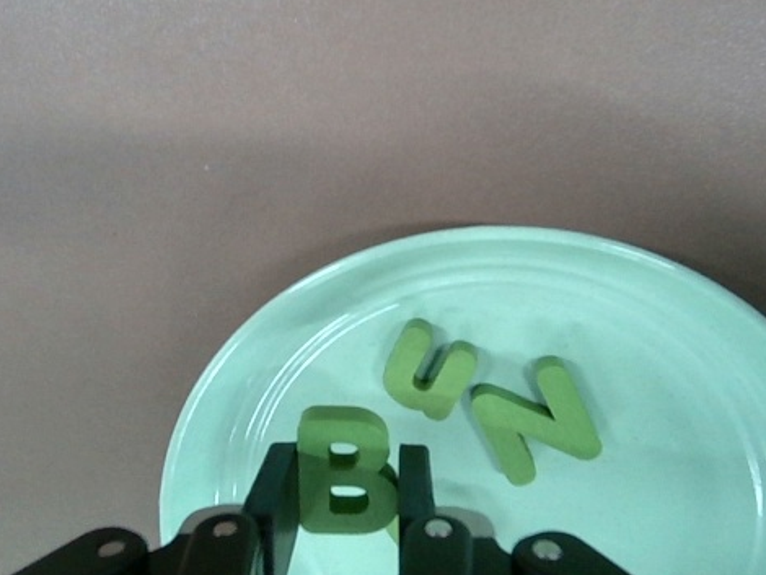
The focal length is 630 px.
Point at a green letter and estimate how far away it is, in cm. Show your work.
Location: (509, 417)
Opposite edges: (489, 441), (581, 402)
Size in pixels = √((581 - 489)² + (441 - 402)²) = 100 px
True size ≈ 2.8 cm
Distance from the camera = focal length × true size / size in pixels = 630 × 2.8 / 100 = 17.6 cm
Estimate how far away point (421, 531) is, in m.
0.118
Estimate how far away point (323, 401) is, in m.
0.193
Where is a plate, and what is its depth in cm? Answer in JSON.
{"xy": [727, 491], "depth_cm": 18.1}
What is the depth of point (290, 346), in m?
0.181
